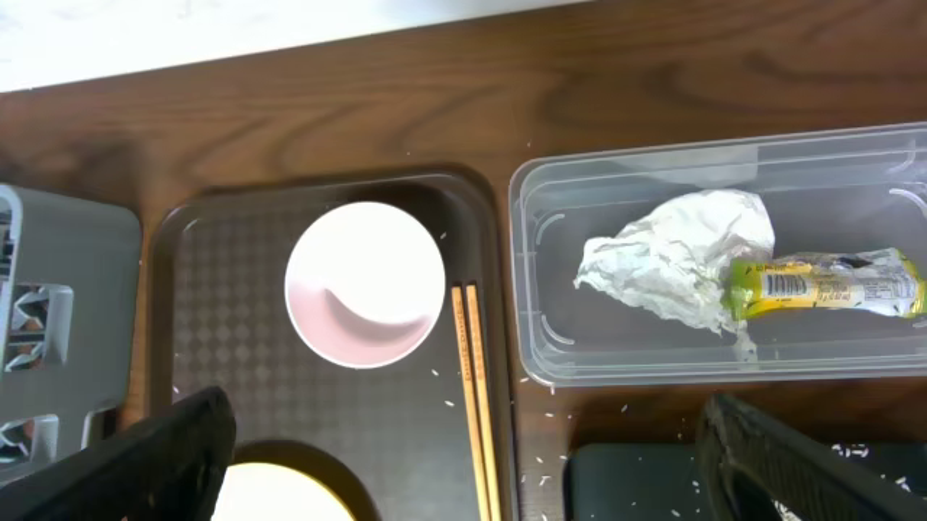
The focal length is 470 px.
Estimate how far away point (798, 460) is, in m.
0.068
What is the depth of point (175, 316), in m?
0.407
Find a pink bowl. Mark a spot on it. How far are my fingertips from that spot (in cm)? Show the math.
Where the fingertips would meet: at (458, 430), depth ≈ 9.5 cm
Pink bowl: at (365, 282), depth ≈ 38.0 cm
Forward = object depth - fingertip depth = 38.0 - 9.5 = 28.5 cm
Right of the fingertips ≈ -7.5 cm
Down from the fingertips ≈ -1.5 cm
Distance = √(forward² + right² + down²) = √(28.5² + (-7.5)² + (-1.5)²) = 29.5 cm
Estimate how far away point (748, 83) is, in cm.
36.8
